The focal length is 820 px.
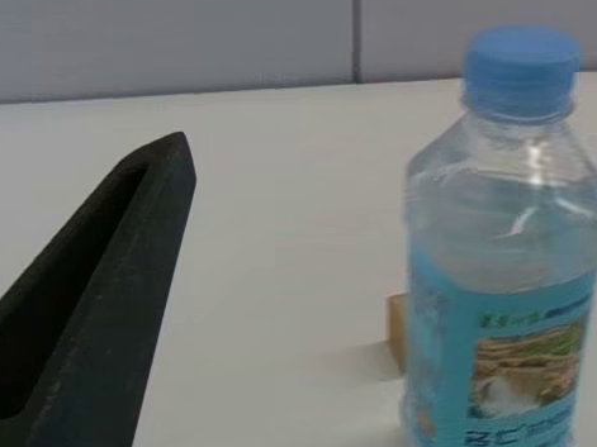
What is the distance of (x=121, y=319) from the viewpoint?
0.10 metres

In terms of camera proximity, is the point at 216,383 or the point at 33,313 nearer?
the point at 33,313

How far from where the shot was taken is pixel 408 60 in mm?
632

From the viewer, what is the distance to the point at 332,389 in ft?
1.18

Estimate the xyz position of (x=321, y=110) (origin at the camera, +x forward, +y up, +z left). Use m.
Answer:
(0.594, 0.081, -0.018)

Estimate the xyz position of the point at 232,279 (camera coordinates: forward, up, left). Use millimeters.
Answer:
(430, -28, 31)

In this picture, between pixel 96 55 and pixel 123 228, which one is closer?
pixel 123 228

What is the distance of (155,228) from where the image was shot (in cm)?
10.7

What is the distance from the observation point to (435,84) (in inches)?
24.66

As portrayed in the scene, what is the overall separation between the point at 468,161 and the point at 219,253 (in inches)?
9.11

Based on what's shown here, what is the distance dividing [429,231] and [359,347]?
14.5 centimetres

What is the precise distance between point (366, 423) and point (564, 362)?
0.11 m

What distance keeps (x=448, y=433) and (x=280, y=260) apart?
0.18 metres

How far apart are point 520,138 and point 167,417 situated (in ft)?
0.65

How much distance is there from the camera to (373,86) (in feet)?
2.05

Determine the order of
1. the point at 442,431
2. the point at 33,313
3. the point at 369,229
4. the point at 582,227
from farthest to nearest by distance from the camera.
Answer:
the point at 369,229 > the point at 442,431 > the point at 582,227 > the point at 33,313

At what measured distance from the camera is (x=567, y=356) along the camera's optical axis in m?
0.26

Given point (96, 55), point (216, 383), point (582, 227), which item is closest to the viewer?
point (582, 227)

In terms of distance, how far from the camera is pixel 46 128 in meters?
0.59

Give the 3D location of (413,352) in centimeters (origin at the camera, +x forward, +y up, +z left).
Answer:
(27.9, -4.4, -4.0)

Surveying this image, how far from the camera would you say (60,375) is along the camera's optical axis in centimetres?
8.1

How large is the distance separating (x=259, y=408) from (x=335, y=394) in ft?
0.10

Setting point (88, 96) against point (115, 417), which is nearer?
point (115, 417)
